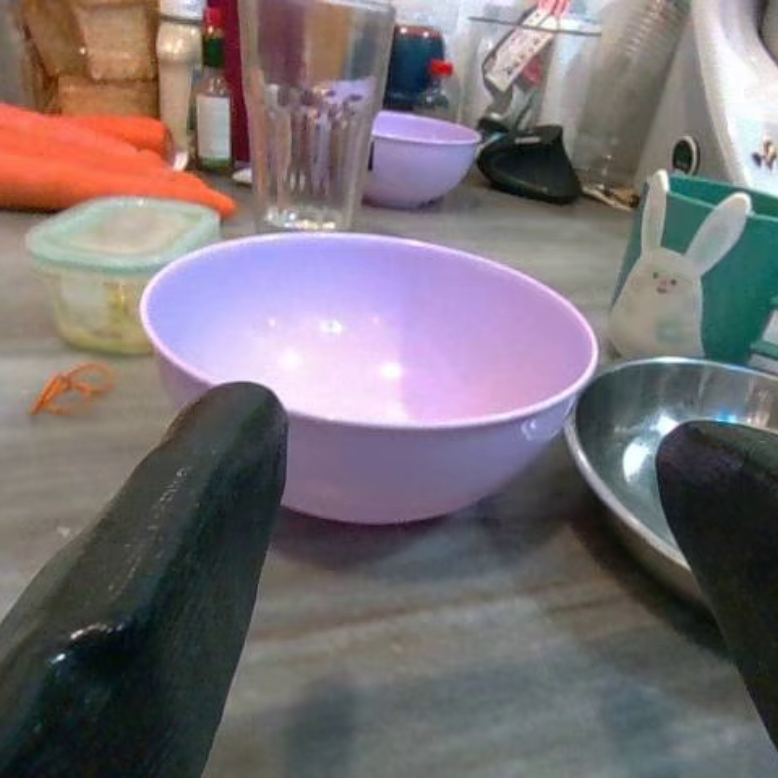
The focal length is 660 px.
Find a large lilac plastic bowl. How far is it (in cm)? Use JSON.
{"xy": [376, 367], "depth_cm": 26.2}
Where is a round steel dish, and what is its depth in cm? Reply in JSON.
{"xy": [628, 430], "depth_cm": 25.4}
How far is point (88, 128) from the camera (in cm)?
48.7
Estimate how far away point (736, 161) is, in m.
0.53
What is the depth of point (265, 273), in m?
0.24
